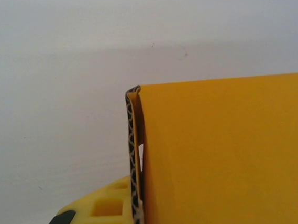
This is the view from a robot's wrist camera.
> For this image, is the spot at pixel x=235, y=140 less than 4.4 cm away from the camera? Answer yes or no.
no
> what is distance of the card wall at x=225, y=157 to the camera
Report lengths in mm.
64 mm
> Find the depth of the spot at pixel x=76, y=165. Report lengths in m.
0.165 m
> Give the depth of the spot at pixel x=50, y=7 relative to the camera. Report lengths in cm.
21.4 cm
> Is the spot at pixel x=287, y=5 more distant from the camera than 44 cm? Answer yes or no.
no
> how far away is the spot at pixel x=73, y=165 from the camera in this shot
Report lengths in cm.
16.5 cm
